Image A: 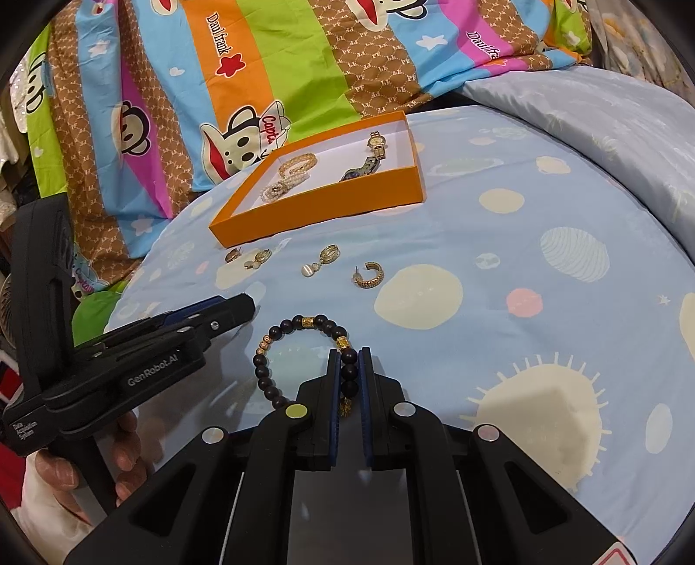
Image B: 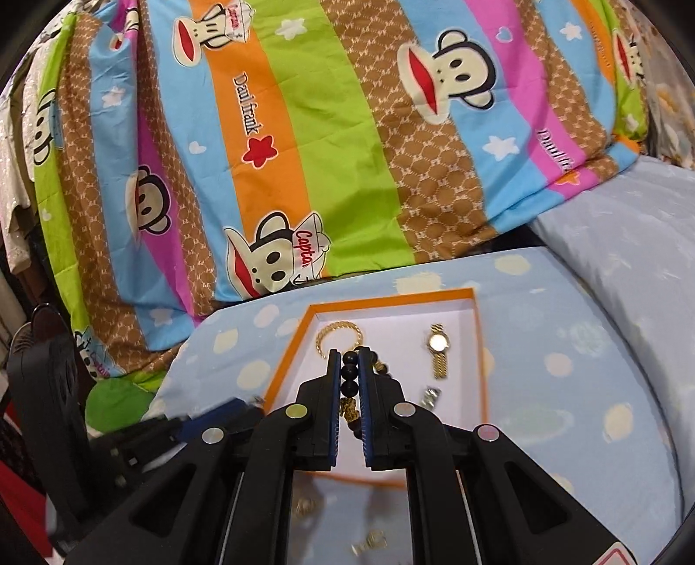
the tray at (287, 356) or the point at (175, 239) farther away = the point at (175, 239)
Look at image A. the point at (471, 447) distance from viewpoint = 6 centimetres
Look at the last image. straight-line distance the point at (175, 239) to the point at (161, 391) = 38 centimetres
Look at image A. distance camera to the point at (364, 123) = 33 centimetres
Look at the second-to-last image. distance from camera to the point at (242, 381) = 15 centimetres
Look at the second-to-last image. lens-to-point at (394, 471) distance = 9 centimetres
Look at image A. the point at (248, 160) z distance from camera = 50 centimetres
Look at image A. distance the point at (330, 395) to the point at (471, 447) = 5 centimetres
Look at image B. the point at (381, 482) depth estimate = 17 centimetres
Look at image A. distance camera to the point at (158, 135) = 51 centimetres
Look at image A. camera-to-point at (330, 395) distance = 9 centimetres
